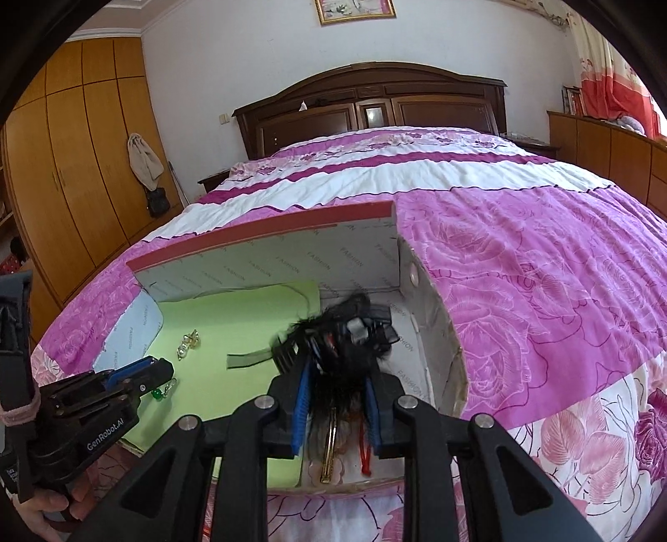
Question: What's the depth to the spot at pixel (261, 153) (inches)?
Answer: 64.7 in

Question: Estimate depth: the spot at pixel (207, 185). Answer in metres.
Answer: 1.649 m

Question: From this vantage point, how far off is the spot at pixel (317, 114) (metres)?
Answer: 1.469 m

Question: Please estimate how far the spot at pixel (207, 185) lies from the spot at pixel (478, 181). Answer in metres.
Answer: 1.837 m

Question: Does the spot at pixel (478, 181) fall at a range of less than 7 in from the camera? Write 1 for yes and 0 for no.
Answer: 0

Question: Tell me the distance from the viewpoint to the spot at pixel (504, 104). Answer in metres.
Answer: 1.191 m

